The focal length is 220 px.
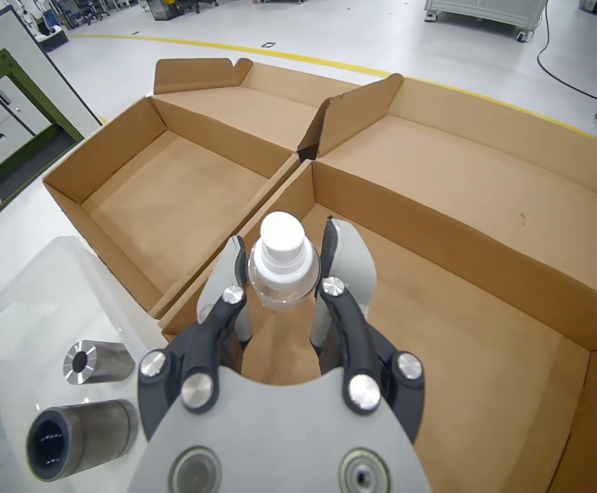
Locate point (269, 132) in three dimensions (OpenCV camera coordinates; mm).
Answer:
(-25, -124, 268)

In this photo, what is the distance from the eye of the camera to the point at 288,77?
17.14 inches

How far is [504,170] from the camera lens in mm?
236

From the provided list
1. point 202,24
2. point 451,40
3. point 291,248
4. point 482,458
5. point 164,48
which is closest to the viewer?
point 291,248

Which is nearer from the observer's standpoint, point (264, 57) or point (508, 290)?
point (508, 290)

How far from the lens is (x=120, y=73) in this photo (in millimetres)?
2290

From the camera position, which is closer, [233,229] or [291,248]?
[291,248]

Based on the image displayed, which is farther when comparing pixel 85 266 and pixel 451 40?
pixel 451 40

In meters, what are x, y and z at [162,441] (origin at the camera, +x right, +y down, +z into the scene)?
(-0.029, 0.047, 0.047)

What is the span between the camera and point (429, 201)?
0.611 feet

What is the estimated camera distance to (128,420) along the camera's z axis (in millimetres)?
191

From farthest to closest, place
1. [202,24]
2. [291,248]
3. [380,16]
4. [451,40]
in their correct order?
[202,24]
[380,16]
[451,40]
[291,248]

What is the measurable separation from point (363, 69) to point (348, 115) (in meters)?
1.71

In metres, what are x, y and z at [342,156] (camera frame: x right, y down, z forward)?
(0.055, -0.083, 0.232)

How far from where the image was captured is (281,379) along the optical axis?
0.646ft

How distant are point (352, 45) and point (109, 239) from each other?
2.24 meters

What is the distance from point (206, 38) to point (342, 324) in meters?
3.29

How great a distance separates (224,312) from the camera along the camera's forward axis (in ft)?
0.27

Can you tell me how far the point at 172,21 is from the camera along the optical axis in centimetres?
306.2

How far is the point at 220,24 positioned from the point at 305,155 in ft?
11.34

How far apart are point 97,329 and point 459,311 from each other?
15.47 inches

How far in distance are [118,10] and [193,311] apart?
6991 millimetres

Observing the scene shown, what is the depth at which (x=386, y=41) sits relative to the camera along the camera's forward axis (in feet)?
5.56
